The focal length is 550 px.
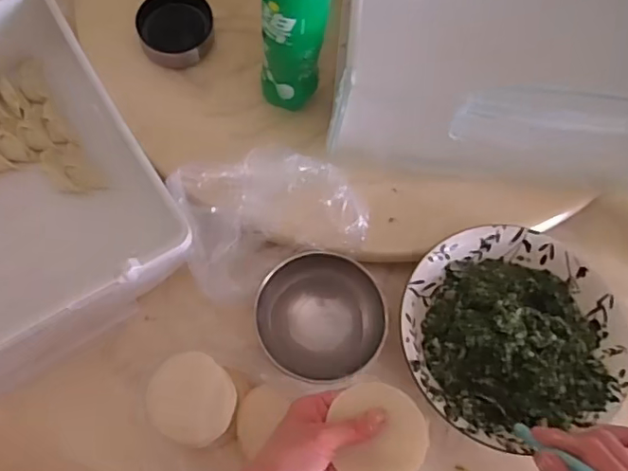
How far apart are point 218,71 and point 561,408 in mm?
494

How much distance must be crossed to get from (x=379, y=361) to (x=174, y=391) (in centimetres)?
18.8

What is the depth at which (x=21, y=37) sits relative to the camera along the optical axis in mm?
589

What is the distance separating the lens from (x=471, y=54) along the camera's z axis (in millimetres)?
701

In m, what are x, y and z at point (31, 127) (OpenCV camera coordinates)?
(-0.321, -0.122, 0.598)

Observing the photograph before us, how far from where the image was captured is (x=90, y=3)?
0.647 metres

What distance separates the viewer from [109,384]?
52.3cm

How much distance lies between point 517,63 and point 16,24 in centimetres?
57.1

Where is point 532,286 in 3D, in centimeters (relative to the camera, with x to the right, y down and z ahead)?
(21.1, 5.1, 56.3)

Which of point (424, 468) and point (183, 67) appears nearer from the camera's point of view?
point (424, 468)

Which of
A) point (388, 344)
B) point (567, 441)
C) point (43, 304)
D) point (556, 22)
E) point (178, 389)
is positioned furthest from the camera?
point (556, 22)

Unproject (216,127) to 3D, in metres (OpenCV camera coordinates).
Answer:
(-0.112, -0.121, 0.614)

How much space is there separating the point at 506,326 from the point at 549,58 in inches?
13.08

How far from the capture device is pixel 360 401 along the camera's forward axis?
434 millimetres

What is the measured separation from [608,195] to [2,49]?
2.253 ft

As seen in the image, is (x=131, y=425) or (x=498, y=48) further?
(x=498, y=48)

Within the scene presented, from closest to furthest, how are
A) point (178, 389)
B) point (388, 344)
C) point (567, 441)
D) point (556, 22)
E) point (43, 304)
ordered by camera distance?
1. point (567, 441)
2. point (178, 389)
3. point (388, 344)
4. point (43, 304)
5. point (556, 22)

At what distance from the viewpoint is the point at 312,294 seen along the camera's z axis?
0.542 meters

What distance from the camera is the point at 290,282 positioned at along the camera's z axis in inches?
21.12

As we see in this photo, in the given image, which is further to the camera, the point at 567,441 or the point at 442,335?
the point at 442,335

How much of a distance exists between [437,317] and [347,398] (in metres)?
0.161

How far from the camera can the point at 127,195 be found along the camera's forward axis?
0.618 m

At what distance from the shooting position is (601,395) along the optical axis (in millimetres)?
519
